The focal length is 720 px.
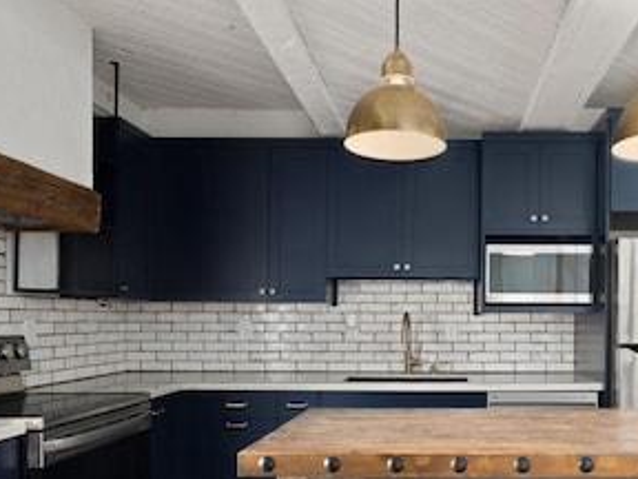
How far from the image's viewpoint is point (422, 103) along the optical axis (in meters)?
2.28

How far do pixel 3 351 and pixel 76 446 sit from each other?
2.74ft

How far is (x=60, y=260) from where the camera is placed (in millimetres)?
4078

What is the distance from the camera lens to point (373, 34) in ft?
11.5

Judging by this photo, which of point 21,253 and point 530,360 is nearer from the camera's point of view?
point 21,253

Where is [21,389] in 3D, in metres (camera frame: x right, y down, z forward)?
(-1.40, 0.73, 3.66)

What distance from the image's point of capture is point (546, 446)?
1961 mm

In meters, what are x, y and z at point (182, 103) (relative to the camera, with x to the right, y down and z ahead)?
(-0.84, -0.85, 4.99)

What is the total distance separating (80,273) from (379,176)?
75.3 inches

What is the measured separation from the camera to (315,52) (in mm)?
3765

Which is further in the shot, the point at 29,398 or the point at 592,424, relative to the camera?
the point at 29,398

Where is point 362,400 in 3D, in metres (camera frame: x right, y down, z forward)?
(0.26, 0.96, 4.26)

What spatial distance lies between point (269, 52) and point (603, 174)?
2.18 metres

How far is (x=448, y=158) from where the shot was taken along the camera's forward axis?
15.8 ft

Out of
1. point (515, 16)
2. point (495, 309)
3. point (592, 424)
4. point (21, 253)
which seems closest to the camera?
point (592, 424)

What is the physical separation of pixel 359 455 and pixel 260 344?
10.4 ft

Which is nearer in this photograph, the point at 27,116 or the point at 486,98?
the point at 27,116

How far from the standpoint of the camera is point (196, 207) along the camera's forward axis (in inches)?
196

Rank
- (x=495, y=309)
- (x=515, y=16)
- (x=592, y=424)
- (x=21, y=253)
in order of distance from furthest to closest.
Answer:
1. (x=495, y=309)
2. (x=21, y=253)
3. (x=515, y=16)
4. (x=592, y=424)

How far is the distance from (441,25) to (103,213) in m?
2.20

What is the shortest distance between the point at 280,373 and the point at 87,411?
205 centimetres

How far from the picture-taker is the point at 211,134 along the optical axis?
16.8ft

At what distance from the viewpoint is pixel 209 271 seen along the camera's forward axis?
492 cm
